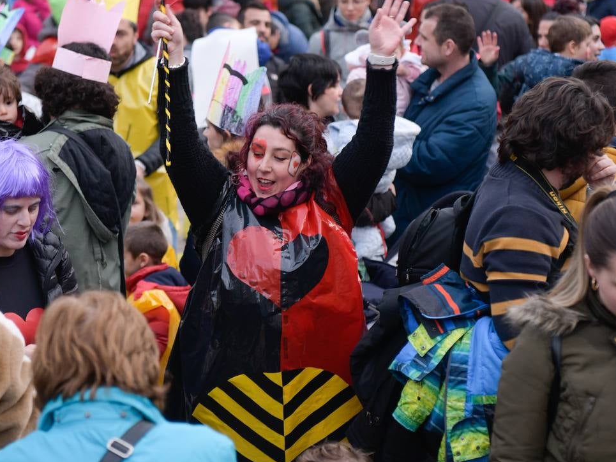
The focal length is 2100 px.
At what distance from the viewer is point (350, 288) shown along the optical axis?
25.4ft

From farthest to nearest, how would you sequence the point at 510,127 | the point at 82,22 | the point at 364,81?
the point at 364,81, the point at 82,22, the point at 510,127

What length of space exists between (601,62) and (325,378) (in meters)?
2.04

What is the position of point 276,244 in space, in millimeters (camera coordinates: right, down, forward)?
(-115, 50, 7586)

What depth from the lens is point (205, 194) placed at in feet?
26.0

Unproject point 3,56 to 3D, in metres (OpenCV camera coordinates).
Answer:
(-2.24, -1.29, 15.42)

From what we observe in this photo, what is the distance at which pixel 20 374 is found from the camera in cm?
603

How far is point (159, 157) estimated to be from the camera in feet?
45.6

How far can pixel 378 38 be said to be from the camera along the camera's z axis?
7974mm

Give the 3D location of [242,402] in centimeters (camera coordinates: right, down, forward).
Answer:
(-24, 63, 767)

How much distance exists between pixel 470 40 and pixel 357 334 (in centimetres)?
438

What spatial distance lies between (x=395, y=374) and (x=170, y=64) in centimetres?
152

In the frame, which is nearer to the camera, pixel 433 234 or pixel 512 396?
pixel 512 396

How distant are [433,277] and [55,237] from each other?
5.20ft

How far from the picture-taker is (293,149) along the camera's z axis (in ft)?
25.8

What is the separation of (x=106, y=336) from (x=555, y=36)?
9.81 metres

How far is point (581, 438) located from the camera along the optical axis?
5434mm

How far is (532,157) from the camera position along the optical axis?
22.6ft

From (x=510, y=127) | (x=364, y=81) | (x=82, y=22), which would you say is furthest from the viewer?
(x=364, y=81)

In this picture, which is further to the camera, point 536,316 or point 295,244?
point 295,244

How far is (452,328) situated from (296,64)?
5.14 metres

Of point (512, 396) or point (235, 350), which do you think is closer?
point (512, 396)

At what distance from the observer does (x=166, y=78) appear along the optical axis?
793 cm
